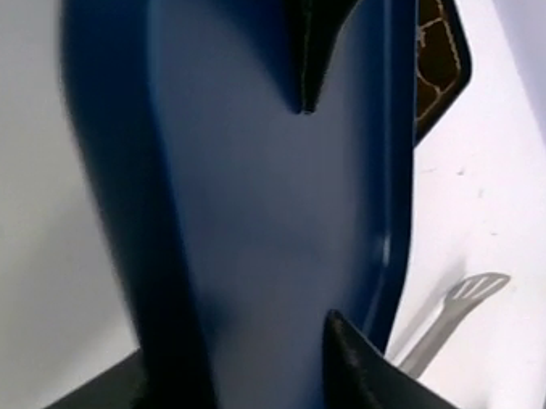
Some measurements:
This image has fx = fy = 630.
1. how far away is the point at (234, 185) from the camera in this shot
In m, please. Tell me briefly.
That's 0.116 metres.
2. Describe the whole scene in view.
A large dark blue, tray-like object fills the middle of the view, very close to the camera, with dark gripper parts at the edges. Behind it is a white surface with a grey slotted utensil lying on it. Part of a dark item with a pale line pattern shows at the upper right.
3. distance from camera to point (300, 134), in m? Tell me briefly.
I'd estimate 0.152 metres.
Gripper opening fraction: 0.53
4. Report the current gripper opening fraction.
0.53
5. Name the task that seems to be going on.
Handling a blue tray-like object
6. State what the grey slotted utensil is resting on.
The grey slotted utensil is on the white surface.
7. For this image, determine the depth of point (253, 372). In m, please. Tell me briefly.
It's about 0.135 metres away.
